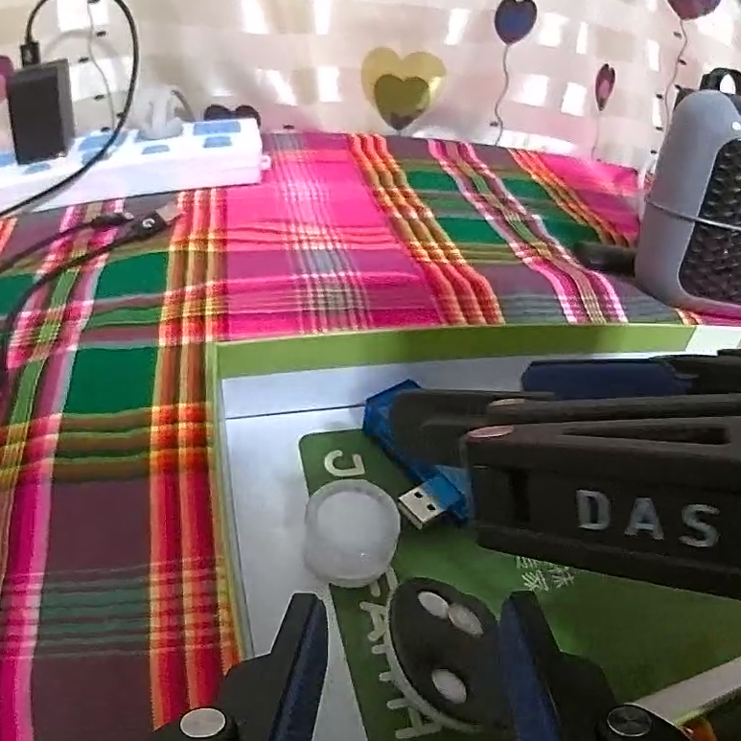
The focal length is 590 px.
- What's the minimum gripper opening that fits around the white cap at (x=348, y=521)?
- Approx. 2.6cm
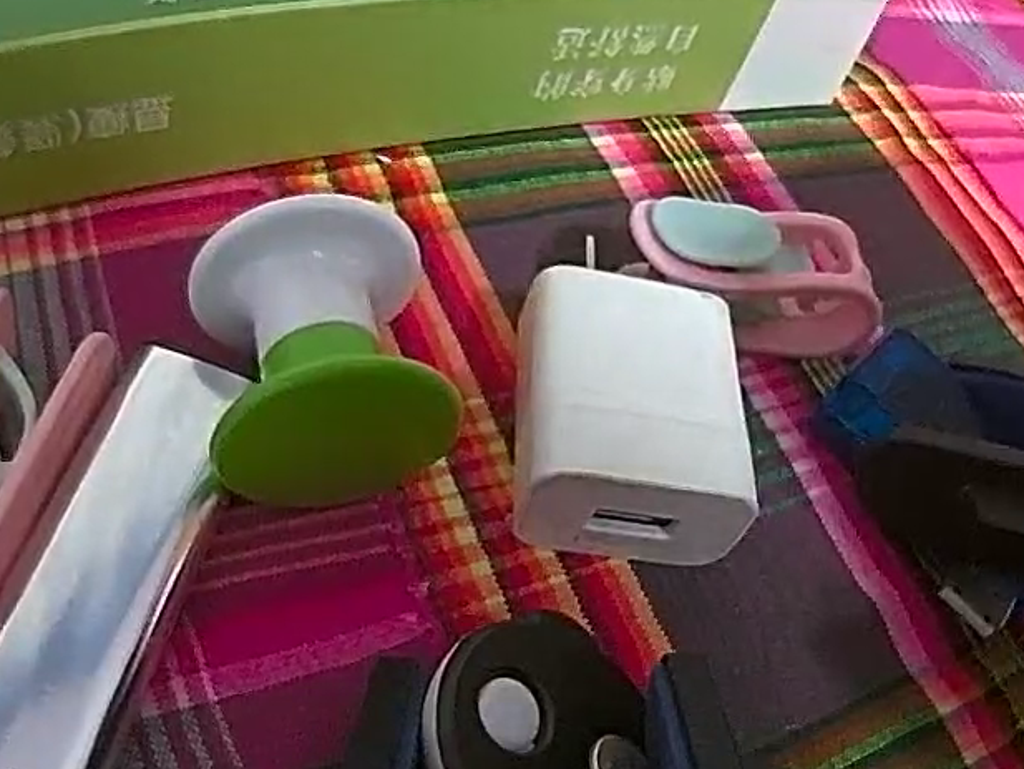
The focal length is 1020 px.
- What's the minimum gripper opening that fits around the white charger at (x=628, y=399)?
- Approx. 3.3cm
